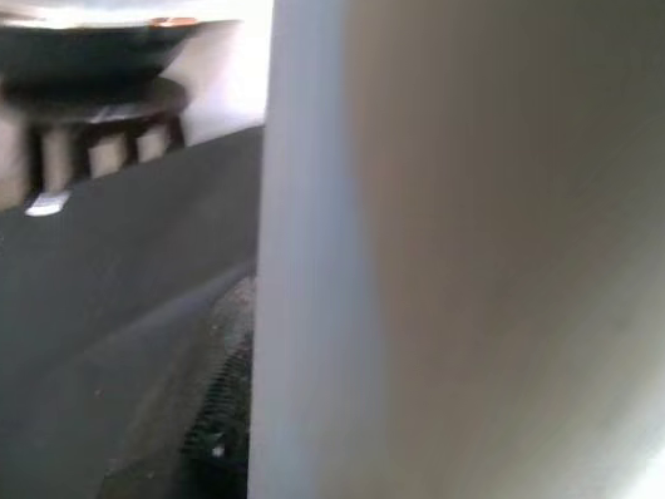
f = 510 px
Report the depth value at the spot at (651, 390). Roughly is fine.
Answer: Maybe 5cm.
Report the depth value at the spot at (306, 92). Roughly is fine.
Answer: Maybe 5cm.
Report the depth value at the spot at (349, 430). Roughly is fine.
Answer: Maybe 6cm.
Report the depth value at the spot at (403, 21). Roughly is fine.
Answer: Maybe 4cm.
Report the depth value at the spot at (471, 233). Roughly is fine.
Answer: Maybe 5cm.
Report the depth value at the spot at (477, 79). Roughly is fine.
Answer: Maybe 4cm.
